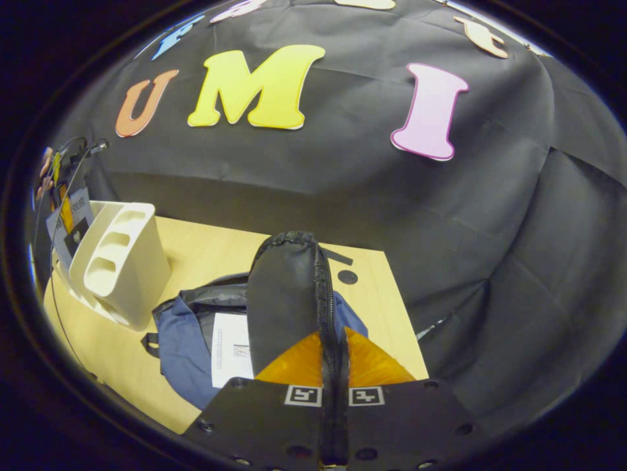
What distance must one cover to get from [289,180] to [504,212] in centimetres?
65.3

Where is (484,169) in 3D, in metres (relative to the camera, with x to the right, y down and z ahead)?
(0.460, -0.226, 0.428)

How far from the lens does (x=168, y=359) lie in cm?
24.2

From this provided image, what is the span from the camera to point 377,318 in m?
0.437

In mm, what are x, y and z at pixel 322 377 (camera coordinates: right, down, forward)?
(2, 73, 78)

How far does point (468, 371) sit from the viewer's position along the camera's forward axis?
477 mm

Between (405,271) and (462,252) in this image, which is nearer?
(462,252)

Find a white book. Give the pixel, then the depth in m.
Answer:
(232, 347), 0.303 m

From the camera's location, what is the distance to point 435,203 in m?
0.514

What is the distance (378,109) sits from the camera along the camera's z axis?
1.336 ft

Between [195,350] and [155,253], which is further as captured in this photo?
[155,253]

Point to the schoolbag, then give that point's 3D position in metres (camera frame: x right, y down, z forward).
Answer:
[187,347], at (-0.226, 0.207, 0.275)

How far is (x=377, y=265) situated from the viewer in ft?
2.023

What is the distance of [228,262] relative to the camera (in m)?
0.541

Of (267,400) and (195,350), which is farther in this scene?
(195,350)

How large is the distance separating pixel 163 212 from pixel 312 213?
0.570 metres

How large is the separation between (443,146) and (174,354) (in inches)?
29.69

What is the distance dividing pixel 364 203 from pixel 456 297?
0.545 meters

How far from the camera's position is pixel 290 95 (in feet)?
1.368
